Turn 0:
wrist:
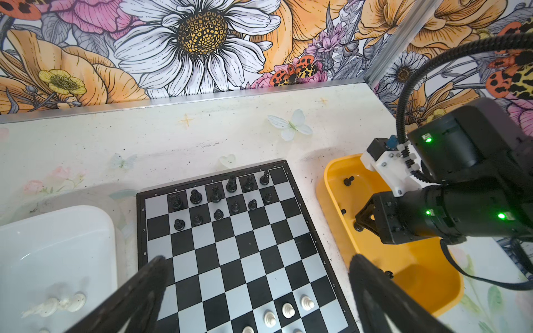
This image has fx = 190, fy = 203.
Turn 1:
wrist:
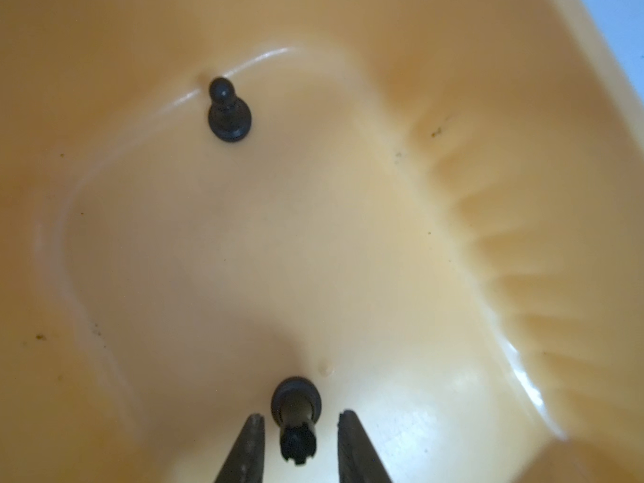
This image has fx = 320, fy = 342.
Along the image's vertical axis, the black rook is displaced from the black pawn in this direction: down.
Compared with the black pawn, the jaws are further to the right in the image.
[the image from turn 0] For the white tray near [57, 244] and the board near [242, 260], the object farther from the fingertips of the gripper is the white tray.
